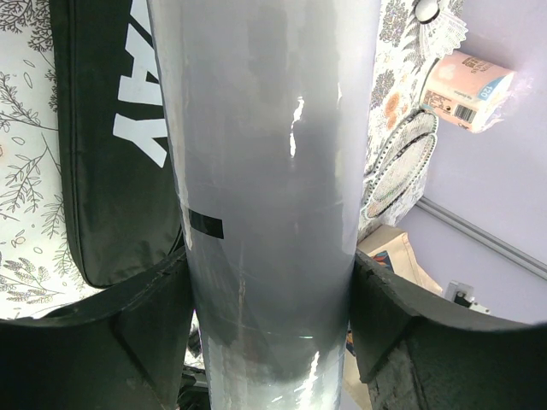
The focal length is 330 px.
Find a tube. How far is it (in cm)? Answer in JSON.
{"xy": [267, 79], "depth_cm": 7.4}
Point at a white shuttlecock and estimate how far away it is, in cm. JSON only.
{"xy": [443, 30], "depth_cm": 44.5}
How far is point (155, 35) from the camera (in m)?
0.083
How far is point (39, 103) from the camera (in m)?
0.206
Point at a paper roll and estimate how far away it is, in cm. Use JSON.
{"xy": [466, 87], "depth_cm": 53.5}
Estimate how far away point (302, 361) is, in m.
0.111
